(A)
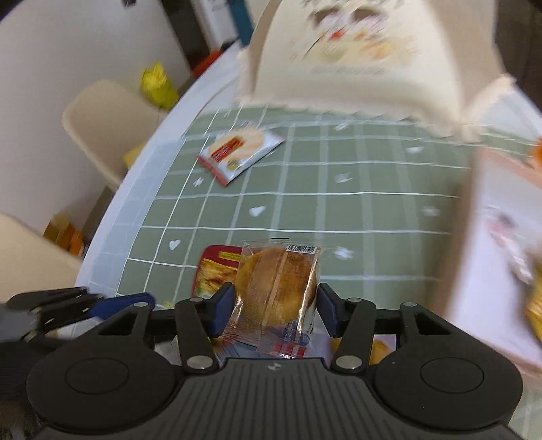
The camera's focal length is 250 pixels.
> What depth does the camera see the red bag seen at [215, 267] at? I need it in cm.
about 22.8 cm
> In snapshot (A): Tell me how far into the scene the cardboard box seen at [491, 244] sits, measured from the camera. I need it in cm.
about 18.7 cm
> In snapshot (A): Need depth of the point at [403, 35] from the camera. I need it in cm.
about 25.3 cm
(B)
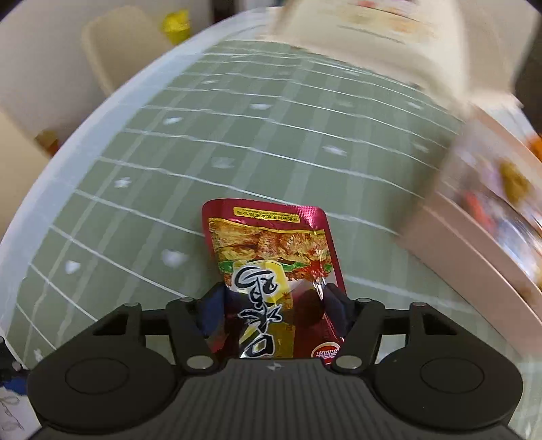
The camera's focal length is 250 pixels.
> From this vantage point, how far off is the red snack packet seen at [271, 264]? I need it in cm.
about 12.6 cm
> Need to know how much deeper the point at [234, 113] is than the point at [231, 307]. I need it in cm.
about 13.2 cm
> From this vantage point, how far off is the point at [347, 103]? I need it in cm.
about 25.9 cm
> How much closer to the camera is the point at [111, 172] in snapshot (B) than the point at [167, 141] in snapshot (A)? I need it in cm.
20.5 cm
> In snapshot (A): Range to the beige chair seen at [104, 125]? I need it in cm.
about 82.0 cm
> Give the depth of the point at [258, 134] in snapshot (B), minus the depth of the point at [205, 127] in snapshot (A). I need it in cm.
-17.7 cm
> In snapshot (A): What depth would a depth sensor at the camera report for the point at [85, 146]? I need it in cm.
about 75.3 cm
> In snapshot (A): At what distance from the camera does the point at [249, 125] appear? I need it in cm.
about 37.7 cm
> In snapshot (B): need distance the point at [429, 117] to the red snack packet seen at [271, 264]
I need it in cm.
about 28.8 cm
